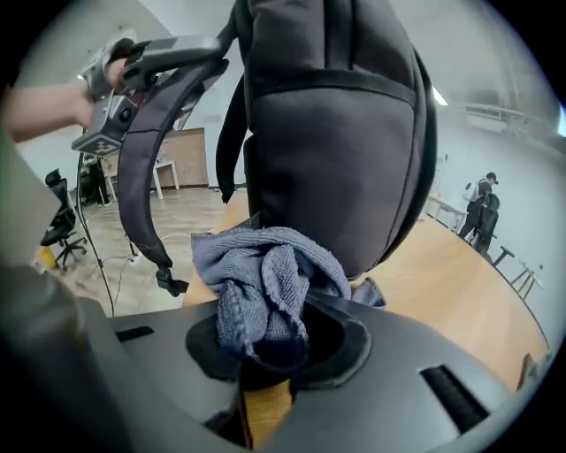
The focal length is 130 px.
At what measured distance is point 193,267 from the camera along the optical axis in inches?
39.63

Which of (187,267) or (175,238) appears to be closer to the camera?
(187,267)

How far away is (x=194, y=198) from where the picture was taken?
7.756 feet

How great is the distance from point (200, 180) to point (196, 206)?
1.27 metres

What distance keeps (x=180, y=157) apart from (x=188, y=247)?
8.720 ft

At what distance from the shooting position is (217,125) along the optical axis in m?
2.27

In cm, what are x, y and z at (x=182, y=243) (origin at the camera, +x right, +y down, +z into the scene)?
(-104.8, 20.9, 125.1)

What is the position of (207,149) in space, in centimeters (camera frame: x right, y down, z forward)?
(-157.4, -161.5, 248.1)

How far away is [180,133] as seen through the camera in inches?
89.23

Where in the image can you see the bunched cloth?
(266, 269)

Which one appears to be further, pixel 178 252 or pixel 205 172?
pixel 205 172

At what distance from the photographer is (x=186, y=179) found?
283.4cm

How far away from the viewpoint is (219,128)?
2319 mm

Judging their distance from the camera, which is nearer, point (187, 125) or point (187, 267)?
point (187, 267)

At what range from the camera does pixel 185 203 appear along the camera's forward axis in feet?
7.04

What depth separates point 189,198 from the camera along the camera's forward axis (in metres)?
2.37

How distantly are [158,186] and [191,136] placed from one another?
1.31 m

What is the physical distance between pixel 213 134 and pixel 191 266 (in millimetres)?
2707
